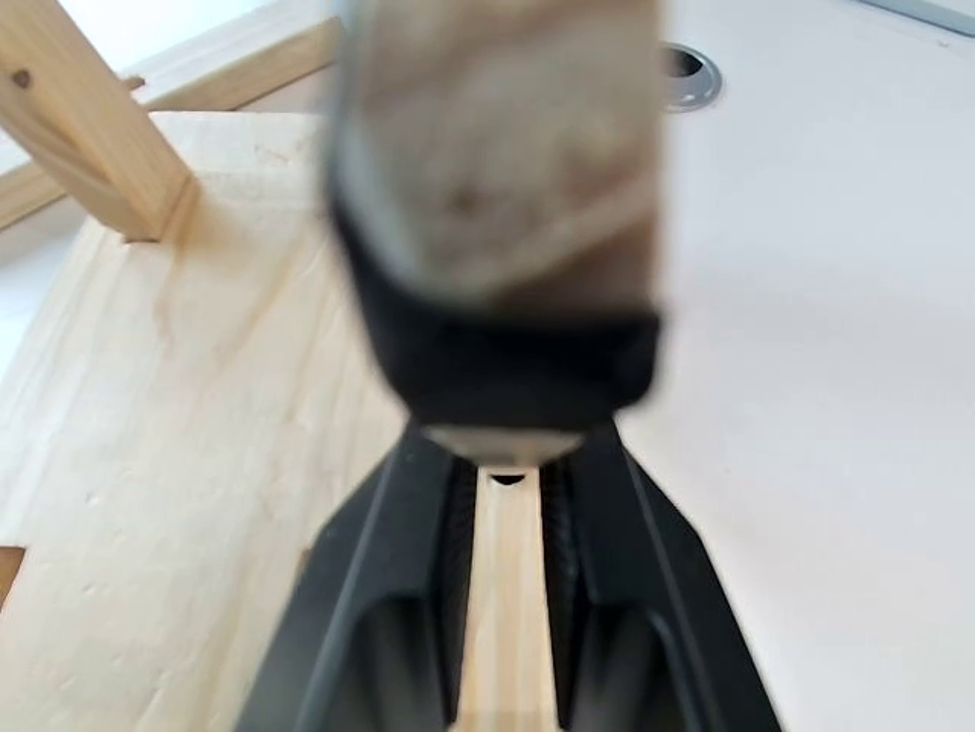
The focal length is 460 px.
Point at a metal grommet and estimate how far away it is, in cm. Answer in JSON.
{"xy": [695, 83], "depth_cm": 24.0}
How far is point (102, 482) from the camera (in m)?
0.130
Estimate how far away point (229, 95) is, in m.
0.221
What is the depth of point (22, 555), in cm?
12.1
